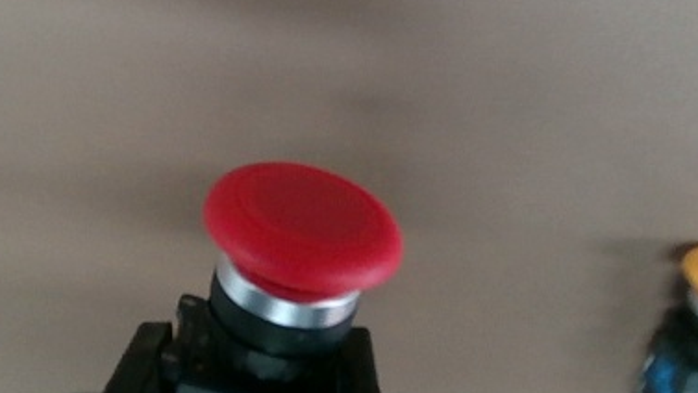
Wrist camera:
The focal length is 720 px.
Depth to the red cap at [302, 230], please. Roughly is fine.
13 cm.
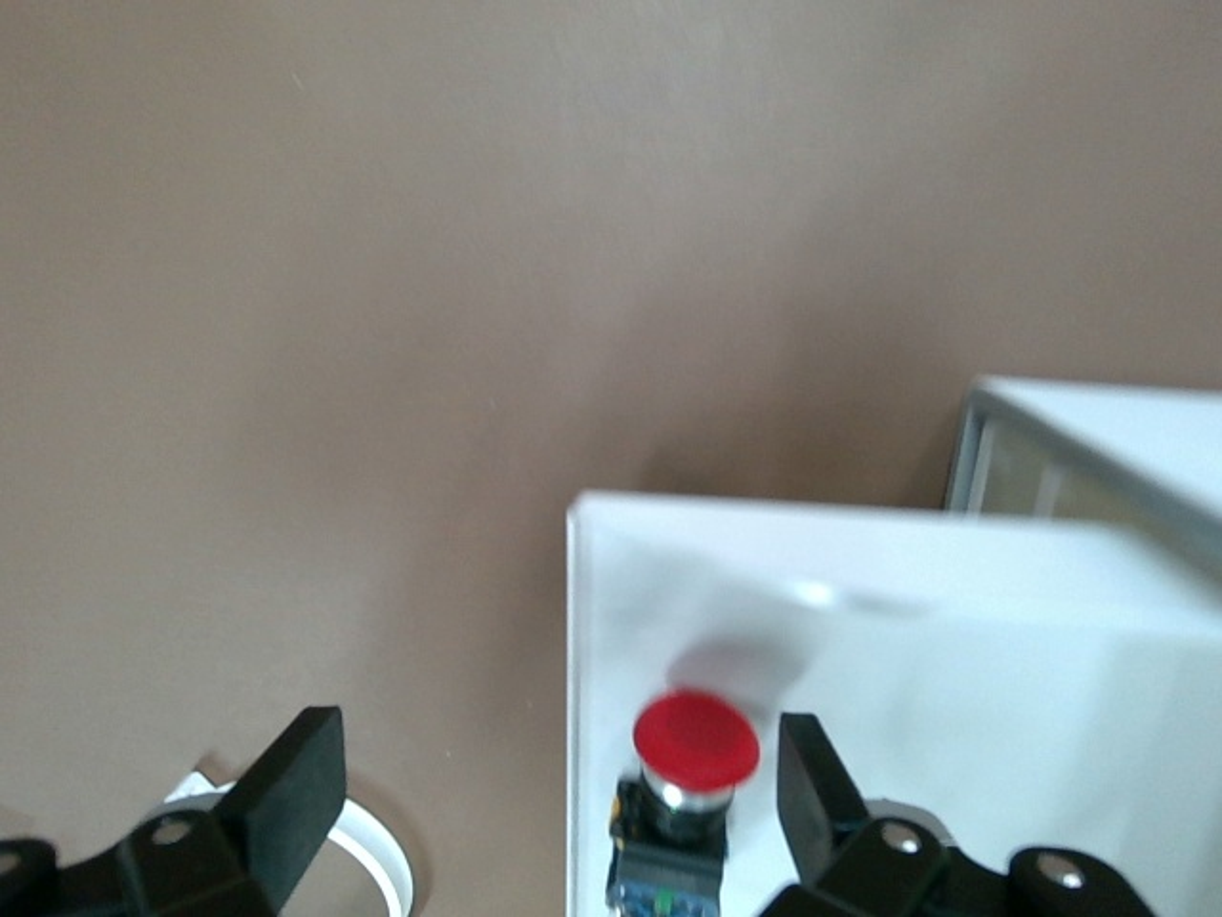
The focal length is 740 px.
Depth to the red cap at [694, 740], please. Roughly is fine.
22 cm.
